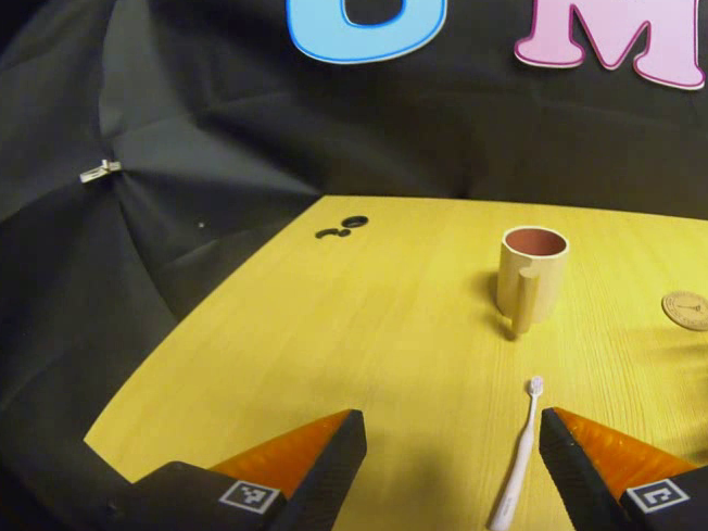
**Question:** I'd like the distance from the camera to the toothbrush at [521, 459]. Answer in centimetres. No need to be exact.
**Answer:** 21 cm

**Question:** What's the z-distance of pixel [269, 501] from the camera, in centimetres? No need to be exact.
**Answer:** 7 cm

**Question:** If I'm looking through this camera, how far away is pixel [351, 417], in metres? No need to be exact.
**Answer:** 0.14 m

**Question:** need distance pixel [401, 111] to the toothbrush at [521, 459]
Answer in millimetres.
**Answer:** 620 mm

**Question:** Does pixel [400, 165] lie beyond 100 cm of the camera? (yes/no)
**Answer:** no

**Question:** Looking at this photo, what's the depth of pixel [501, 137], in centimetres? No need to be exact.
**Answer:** 55 cm

